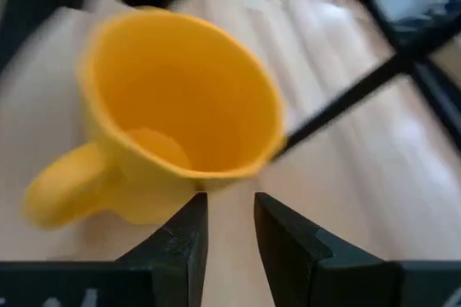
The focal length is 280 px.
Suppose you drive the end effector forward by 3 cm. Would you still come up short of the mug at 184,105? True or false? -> true
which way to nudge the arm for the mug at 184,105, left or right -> left
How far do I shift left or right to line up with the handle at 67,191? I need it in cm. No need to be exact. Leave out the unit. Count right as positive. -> -6
